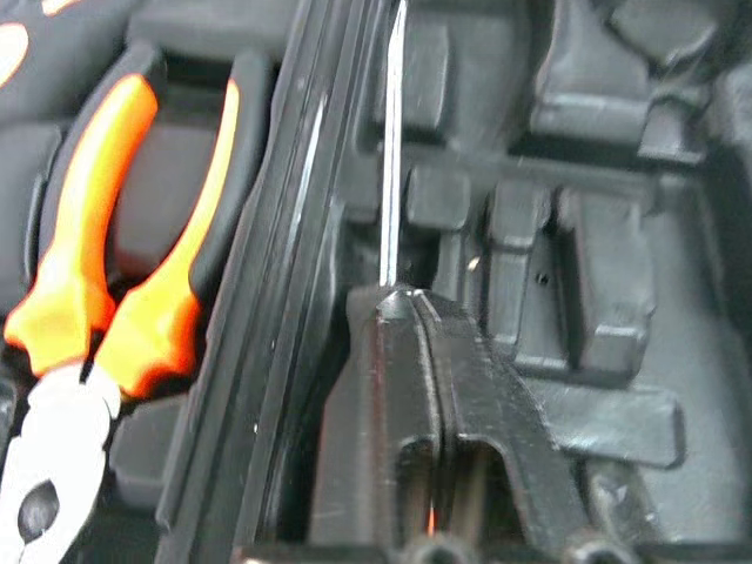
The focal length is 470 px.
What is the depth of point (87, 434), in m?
0.100
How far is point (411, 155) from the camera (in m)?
0.140
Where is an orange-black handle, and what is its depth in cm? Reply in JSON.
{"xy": [147, 347], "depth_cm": 10.5}
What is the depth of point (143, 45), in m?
0.143
